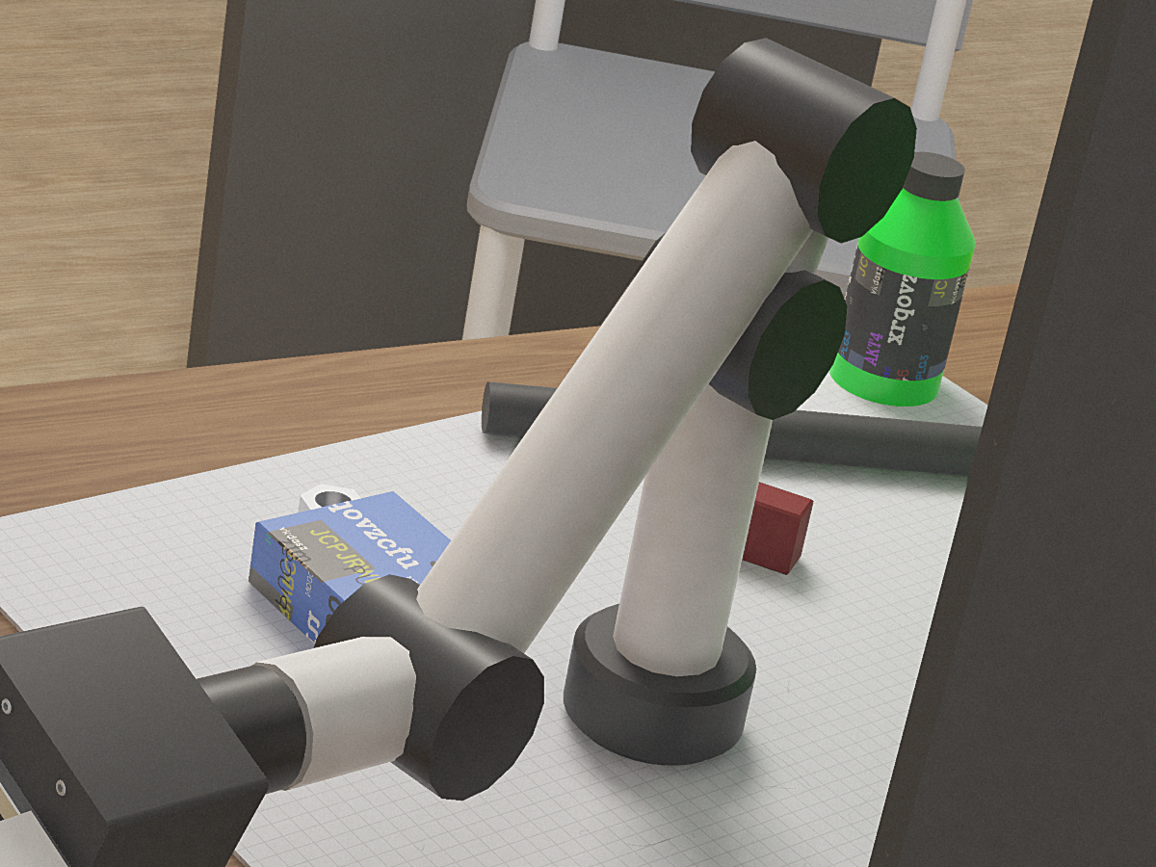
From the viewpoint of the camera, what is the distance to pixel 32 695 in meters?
0.894

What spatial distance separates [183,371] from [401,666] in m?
0.431

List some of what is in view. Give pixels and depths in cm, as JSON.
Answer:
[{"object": "bottle", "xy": [907, 290], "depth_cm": 144.2}]

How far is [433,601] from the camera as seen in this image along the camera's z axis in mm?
1012

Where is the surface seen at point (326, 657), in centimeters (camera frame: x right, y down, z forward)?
(-8.5, 7.5, 98.0)

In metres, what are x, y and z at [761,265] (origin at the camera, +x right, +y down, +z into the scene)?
(0.066, -0.061, 1.052)

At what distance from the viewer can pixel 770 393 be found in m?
1.083

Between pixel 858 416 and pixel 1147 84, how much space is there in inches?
30.23

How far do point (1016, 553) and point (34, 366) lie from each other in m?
2.478

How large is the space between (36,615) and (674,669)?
10.26 inches

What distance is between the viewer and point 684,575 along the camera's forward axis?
1.130 m

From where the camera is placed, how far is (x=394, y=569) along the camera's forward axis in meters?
1.197

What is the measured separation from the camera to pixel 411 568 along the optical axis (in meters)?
1.199

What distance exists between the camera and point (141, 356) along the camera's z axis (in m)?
3.129

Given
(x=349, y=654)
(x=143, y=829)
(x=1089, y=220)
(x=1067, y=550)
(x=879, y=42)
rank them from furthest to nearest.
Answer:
(x=879, y=42) > (x=349, y=654) > (x=143, y=829) > (x=1067, y=550) > (x=1089, y=220)

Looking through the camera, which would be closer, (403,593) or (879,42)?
(403,593)

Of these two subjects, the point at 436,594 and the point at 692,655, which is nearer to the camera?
the point at 436,594

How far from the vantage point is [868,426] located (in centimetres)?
139.5
